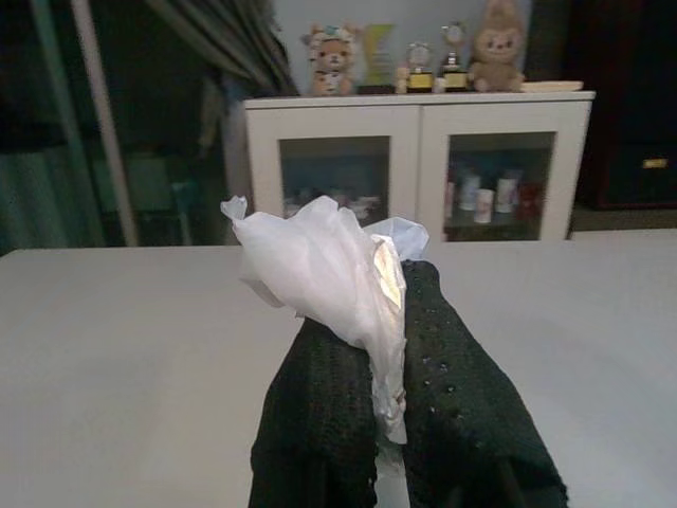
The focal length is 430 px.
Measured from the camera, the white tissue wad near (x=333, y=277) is 3 in away.
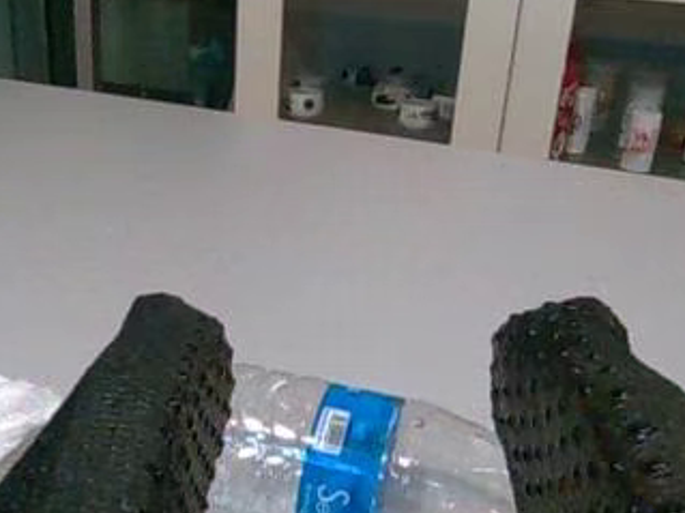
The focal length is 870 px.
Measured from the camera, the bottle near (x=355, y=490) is 10 in away.
